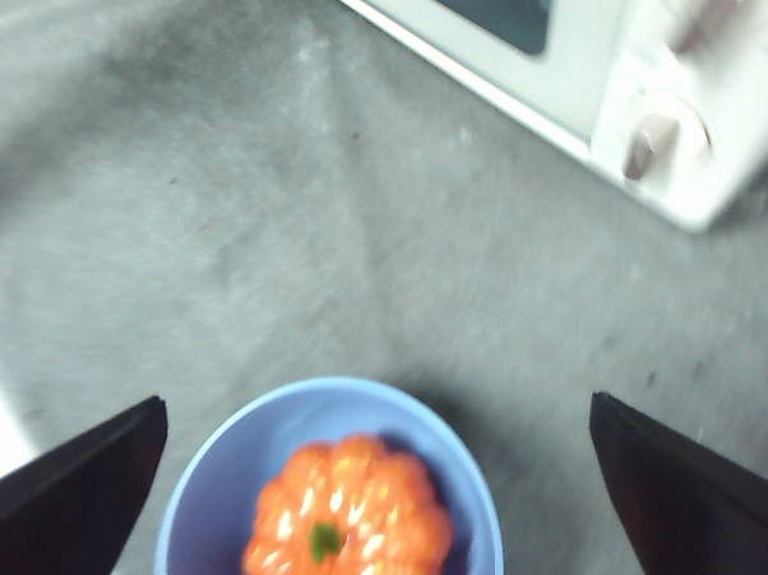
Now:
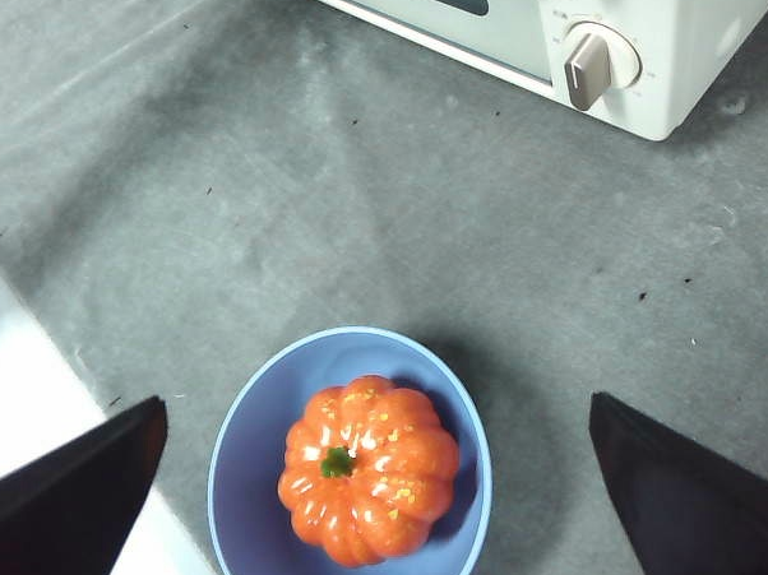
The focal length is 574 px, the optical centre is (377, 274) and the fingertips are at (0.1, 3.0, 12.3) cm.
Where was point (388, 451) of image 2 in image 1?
[385, 530]
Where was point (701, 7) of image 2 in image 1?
out of view
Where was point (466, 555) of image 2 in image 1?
out of view
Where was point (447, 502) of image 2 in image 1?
out of view
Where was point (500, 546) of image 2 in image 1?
out of view
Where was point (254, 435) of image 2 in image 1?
[216, 492]
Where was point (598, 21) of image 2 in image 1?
[679, 96]
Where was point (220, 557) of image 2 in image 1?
out of view
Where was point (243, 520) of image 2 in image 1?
out of view
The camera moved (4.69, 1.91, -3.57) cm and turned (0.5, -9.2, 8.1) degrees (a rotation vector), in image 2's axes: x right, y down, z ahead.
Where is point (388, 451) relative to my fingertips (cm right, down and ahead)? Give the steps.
Same point in image 1: (385, 530)
Lens distortion: small
With the camera's turn undone = (385, 530) rotated by (-0.5, 9.2, -8.1) degrees = (516, 531)
Parallax in x = 516 − 388 = 128 px
Pixels from centre = 516 − 377 = 139 px
Depth = (focal length × move right − pixels from centre × move ahead) ÷ parallax = (574 × 4.69 − 139 × (-3.57)) ÷ 128 = (2692.06 − (-496.23)) ÷ 128 = 3188.29 ÷ 128 = 24.9 cm
Right of the camera = (x − centre x) × depth ÷ focal length = (388 − 377) × 24.9 ÷ 574 = 0.5 cm
Down from the camera = (y − centre y) × depth ÷ focal length = (451 − 274) × 24.9 ÷ 574 = 7.7 cm
Offset = (right, down, depth) − fingertips = (0.5, 7.7, 24.9) − (0.1, 3.0, 12.3) = (0.4, 4.7, 12.6) cm
Is that point where the fingertips would close? no
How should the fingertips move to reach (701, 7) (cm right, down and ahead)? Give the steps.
Same point in image 1: out of view, so can't triangulate
Depth by eye ≈ 20.9 cm
Right of the camera = (x − centre x) × depth ÷ focal length = (701 − 377) × 20.9 ÷ 574 = 11.8 cm
Down from the camera = (y − centre y) × depth ÷ focal length = (7 − 274) × 20.9 ÷ 574 = -9.7 cm
Offset = (right, down, depth) − fingertips = (11.8, -9.7, 20.9) − (0.1, 3.0, 12.3) = (11.7, -12.7, 8.6) cm
Is that point where the fingertips would close? no
